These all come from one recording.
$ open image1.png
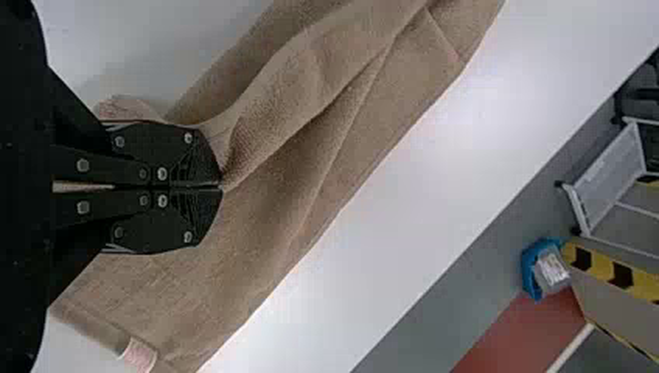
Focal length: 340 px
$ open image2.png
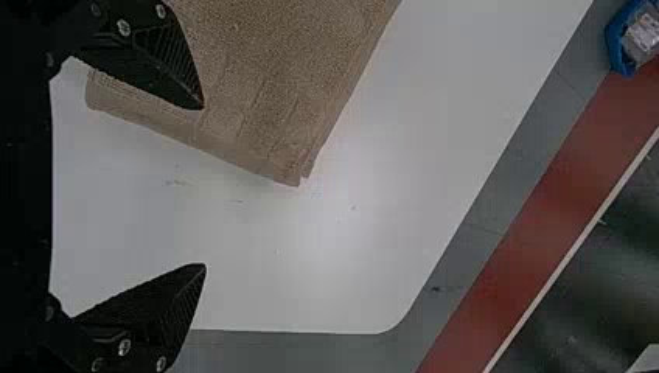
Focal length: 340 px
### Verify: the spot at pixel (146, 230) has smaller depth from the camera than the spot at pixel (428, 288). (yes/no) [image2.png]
Yes

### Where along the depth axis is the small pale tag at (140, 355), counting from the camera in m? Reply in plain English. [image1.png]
The depth is 0.268 m.

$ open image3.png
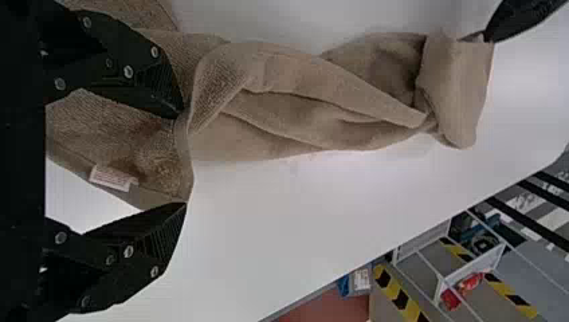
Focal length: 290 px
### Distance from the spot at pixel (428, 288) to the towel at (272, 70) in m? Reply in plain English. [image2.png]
approx 1.811 m

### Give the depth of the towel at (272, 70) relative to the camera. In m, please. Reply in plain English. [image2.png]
0.239 m, roughly.

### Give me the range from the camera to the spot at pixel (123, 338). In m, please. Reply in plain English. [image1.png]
0.265 m.

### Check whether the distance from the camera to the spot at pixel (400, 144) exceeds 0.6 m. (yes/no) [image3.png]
No

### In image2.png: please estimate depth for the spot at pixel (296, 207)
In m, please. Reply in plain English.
The camera is 0.302 m from the spot at pixel (296, 207).

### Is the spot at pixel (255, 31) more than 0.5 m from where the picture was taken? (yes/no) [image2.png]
No

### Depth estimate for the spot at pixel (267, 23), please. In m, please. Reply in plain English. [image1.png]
0.258 m.

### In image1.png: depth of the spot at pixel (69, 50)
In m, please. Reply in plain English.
Somewhere near 0.219 m.

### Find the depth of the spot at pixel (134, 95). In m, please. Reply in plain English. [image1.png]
About 0.238 m.

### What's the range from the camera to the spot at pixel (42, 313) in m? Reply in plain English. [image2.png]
Somewhere near 0.100 m.

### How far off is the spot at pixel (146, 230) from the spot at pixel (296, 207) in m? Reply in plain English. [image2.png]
My estimate is 0.119 m.

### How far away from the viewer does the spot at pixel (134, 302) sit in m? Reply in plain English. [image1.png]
Roughly 0.263 m.

